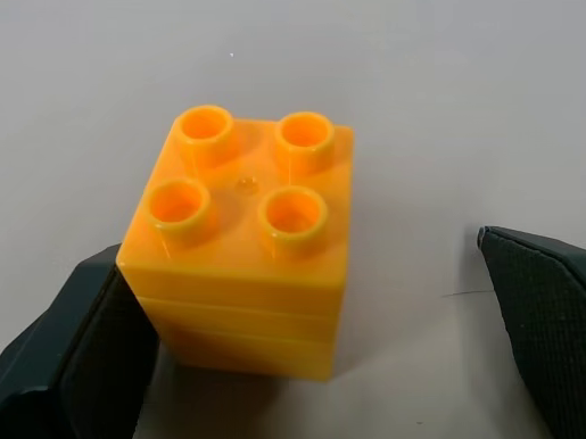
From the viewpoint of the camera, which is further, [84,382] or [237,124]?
[237,124]

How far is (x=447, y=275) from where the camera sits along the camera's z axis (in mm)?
101

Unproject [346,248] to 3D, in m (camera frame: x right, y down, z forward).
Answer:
(0.008, 0.004, 0.065)

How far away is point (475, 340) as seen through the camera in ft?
0.306

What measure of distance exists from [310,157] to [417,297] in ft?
0.147

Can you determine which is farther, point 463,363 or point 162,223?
point 463,363

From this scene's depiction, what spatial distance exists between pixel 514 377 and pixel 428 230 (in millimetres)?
36

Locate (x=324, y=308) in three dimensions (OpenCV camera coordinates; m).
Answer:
(0.005, 0.013, 0.066)

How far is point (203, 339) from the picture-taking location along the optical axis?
0.252 feet

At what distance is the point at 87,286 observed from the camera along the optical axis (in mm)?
70

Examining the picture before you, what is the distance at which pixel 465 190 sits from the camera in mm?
114

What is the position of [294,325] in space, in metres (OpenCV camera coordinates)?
(0.000, 0.017, 0.071)

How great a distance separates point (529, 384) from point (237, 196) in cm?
6.3

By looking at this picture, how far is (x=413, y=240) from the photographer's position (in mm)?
106

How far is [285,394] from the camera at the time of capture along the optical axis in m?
0.086

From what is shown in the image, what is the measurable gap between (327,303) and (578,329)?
0.037 metres

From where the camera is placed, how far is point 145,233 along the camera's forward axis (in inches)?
2.61

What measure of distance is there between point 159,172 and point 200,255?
0.065ft

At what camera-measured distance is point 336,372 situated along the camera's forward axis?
0.089 metres

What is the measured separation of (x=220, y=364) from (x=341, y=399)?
0.96 inches

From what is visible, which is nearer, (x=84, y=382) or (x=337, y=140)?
(x=84, y=382)
